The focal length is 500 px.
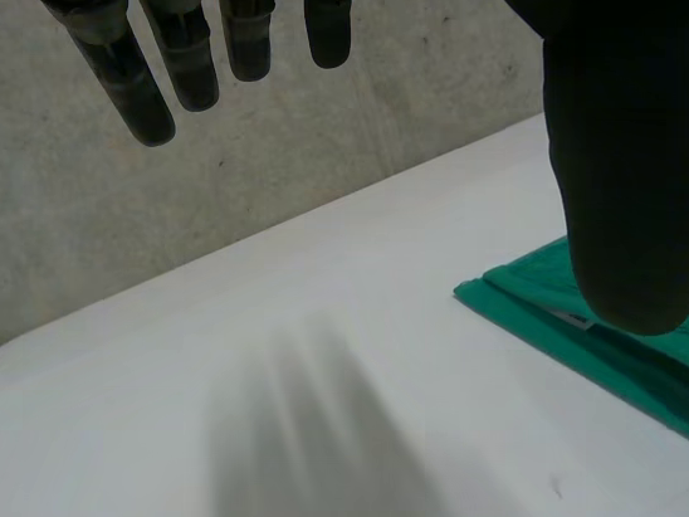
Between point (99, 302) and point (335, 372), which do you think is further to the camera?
point (99, 302)

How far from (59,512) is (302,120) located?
1.610ft

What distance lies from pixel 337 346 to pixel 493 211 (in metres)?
0.220

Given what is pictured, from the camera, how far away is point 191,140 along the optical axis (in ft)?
1.971

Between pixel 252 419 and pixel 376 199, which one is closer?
pixel 252 419

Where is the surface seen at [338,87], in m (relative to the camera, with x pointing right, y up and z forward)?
(-0.007, 0.221, 0.633)

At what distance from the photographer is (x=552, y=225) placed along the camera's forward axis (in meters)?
0.409

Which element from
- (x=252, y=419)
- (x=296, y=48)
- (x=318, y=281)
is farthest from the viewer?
(x=296, y=48)

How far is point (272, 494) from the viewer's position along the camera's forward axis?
0.243m

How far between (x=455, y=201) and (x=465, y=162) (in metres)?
0.129

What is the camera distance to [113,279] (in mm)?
620

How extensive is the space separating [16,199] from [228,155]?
24.6cm

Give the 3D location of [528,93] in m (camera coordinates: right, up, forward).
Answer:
(0.268, 0.240, 0.712)

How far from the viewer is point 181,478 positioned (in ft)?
0.883

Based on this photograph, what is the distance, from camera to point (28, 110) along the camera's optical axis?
21.40 inches

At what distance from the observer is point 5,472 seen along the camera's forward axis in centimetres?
33.2

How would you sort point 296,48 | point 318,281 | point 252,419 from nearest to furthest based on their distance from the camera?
point 252,419
point 318,281
point 296,48

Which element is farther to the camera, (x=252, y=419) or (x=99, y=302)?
(x=99, y=302)

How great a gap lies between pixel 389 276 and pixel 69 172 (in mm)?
406

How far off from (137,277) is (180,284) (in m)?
0.092

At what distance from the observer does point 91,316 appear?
0.579 m

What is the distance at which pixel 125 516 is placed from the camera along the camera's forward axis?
257 mm

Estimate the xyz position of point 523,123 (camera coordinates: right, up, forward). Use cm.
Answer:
(25.8, 19.4, 70.6)
